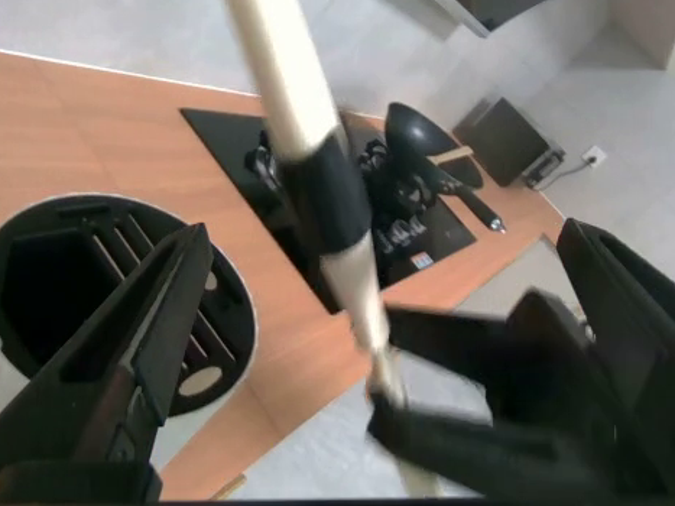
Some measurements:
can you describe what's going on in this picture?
it's a tilted view of a kitchen counter with a wood-look top, seen past dark gripper parts. a blurry pale stick with a black band crosses the middle, and behind it there's a black cooktop with a dark pan on it. a round black basin is on the left, and a wall outlet with a cable plugged in is on the right.

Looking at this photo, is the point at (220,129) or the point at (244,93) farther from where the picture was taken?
the point at (244,93)

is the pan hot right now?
can't tell from a photo how hot the pan is.

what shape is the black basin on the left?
it has a round outline.

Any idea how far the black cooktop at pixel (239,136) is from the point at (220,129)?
roughly 38 mm

